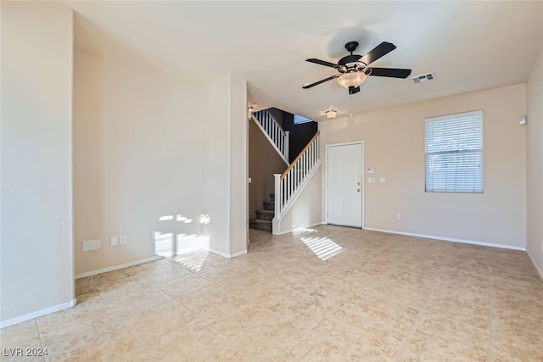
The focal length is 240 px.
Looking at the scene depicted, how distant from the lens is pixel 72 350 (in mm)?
1719

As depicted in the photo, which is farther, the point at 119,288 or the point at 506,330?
the point at 119,288

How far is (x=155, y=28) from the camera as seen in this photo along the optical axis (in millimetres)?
2564

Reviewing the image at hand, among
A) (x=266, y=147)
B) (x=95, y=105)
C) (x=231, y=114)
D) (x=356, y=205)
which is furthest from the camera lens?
(x=266, y=147)

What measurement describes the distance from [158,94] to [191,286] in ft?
9.08

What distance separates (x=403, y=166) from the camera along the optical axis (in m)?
5.27

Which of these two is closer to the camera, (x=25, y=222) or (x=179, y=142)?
(x=25, y=222)

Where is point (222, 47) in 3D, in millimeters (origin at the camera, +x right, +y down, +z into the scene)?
(-589, -1610, 2932)

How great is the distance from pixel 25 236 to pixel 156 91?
2.42 metres

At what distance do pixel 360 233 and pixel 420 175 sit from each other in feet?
5.70

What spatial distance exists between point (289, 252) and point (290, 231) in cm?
153

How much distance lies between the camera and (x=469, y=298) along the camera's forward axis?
2453mm

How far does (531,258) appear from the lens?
356 cm

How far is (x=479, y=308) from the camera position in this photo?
228cm

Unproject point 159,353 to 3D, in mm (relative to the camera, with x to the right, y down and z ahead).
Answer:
(-776, 1195, 1676)

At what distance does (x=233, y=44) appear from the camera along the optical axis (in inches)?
112

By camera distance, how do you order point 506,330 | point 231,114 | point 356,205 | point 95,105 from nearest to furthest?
1. point 506,330
2. point 95,105
3. point 231,114
4. point 356,205

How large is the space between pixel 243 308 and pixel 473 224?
4.56 meters

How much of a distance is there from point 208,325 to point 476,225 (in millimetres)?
4935

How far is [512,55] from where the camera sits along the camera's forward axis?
3.08m

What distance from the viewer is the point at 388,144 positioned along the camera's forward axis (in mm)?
5484

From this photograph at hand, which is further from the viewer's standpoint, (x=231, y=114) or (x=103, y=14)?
(x=231, y=114)

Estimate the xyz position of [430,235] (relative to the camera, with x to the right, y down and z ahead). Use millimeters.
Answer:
(3237, 1105, 4938)
